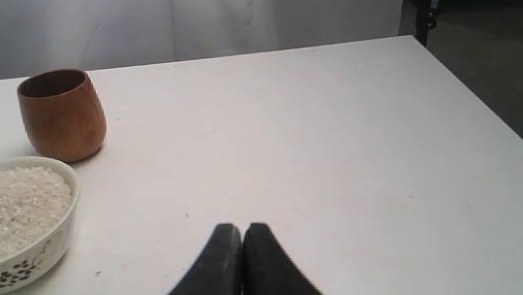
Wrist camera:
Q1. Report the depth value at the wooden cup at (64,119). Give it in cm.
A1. About 43 cm.

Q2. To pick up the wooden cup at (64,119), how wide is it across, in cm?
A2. About 7 cm.

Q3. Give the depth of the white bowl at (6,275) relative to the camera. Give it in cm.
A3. About 30 cm.

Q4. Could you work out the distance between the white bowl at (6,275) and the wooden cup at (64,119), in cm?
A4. About 17 cm.

